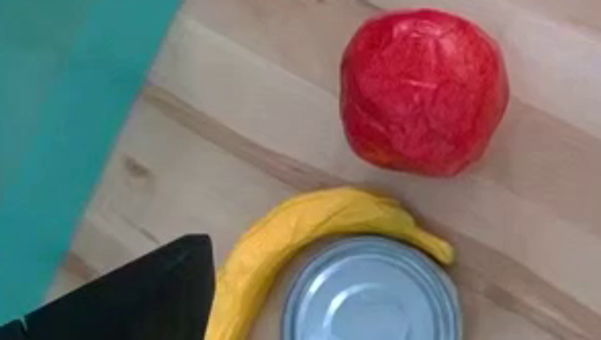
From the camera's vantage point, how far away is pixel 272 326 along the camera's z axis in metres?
0.355

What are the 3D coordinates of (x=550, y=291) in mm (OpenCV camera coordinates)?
(121, 59, 310)

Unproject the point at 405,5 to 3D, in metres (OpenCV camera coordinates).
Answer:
(0.058, -0.090, 0.359)

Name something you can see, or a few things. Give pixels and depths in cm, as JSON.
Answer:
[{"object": "banana", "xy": [254, 302], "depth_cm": 33.7}, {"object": "silver can", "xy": [371, 328], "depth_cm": 31.0}, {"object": "red fruit", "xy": [424, 93], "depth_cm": 27.1}]

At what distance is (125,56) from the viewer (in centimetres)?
38.9

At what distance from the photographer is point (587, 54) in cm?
32.0

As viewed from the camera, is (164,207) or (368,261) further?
(164,207)

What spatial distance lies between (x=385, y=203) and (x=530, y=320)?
90 mm

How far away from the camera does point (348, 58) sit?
0.293 meters

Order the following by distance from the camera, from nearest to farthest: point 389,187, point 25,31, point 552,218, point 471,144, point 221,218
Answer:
point 471,144, point 552,218, point 389,187, point 221,218, point 25,31

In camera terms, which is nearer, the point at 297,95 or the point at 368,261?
the point at 368,261

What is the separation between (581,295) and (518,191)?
0.192 feet

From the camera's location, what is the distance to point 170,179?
394mm

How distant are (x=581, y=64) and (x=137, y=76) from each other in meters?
0.249

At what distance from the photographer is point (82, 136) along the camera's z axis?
0.386 m

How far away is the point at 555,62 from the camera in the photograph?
325 mm

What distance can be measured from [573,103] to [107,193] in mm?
267

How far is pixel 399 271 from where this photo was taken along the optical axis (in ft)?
1.014
